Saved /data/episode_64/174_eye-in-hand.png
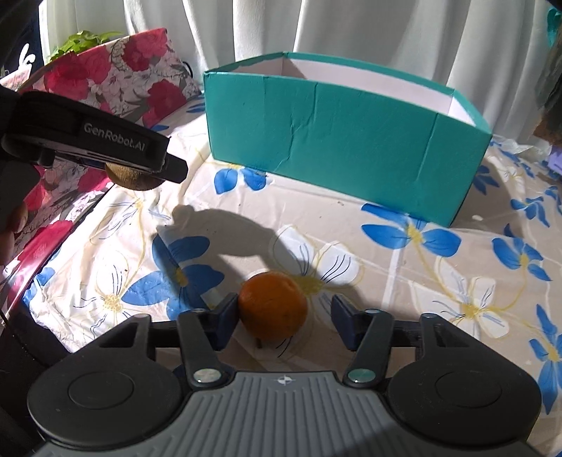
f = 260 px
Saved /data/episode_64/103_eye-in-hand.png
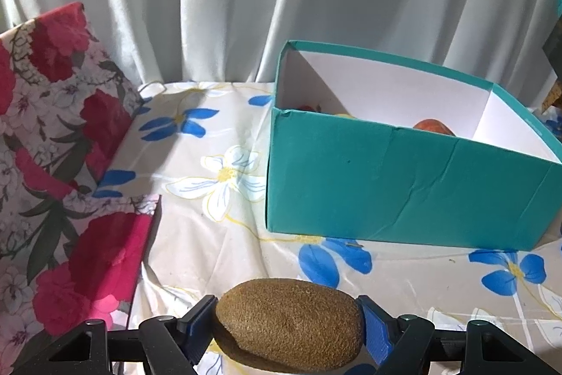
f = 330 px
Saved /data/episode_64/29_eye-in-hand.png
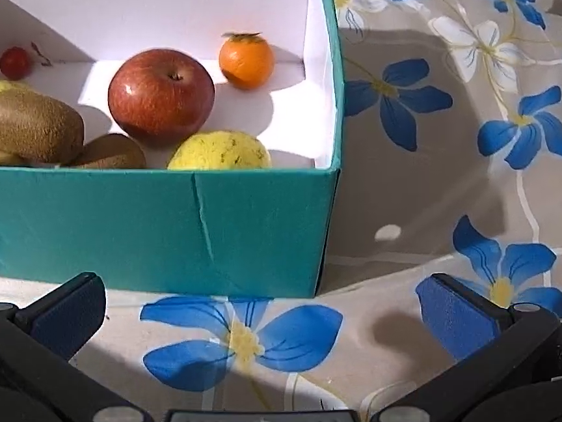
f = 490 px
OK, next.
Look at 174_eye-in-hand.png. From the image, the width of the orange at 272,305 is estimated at 3.4 cm.
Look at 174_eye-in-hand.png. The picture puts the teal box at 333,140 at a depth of 22.6 cm.
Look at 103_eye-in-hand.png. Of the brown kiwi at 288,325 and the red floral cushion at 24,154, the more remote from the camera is the red floral cushion.
